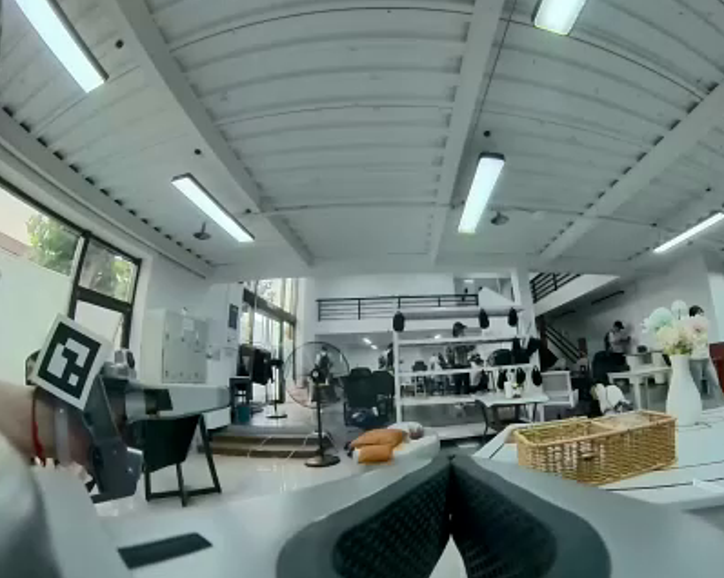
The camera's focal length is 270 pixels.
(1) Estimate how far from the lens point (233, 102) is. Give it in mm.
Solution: 2051 mm
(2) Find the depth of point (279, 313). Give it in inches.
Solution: 262.5 in
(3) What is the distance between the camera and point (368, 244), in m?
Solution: 4.301 m
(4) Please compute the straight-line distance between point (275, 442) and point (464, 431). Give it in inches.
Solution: 106.7 in
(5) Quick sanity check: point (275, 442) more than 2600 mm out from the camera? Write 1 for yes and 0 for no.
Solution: 1
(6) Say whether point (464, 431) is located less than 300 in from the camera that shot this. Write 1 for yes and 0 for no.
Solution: 1
